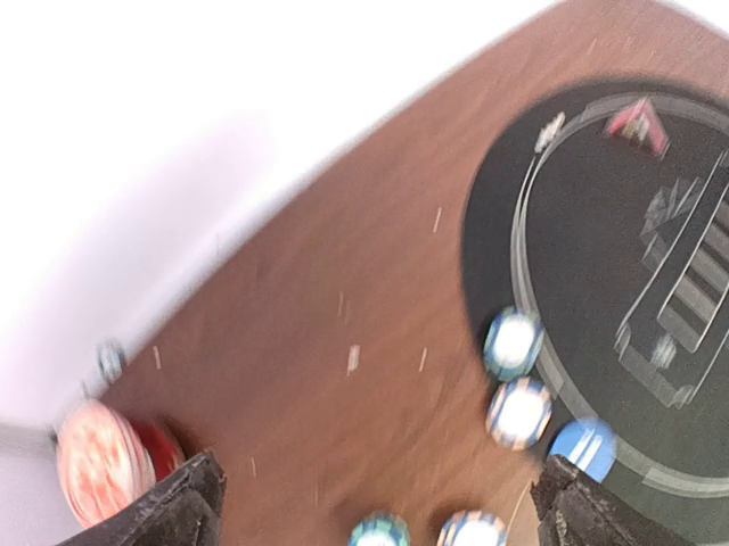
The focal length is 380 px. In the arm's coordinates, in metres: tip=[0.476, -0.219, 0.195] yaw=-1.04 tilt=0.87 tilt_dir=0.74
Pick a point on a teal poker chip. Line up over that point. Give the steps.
Teal poker chip: pixel (381, 529)
Where the gripper would land: (439, 460)
Offset right in the image ≈ -0.036 m
Offset up in the image ≈ -0.048 m
Image right, in the arm's axes = (cos(yaw), sin(yaw)) = (cos(-1.04), sin(-1.04)) = (0.506, -0.862)
Image up, in the arm's axes = (-sin(yaw), cos(yaw)) = (0.862, 0.506)
Move = offset right × image right + offset up × image up = -0.036 × (0.506, -0.862) + (-0.048) × (0.862, 0.506) = (-0.060, 0.007) m
New position = tip + move = (0.476, -0.219) + (-0.060, 0.007) = (0.416, -0.212) m
Distance to move = √((-0.060)² + 0.007²) = 0.060 m
Lined up before the move (within 0.02 m)? 0.060 ≥ 0.02, so no
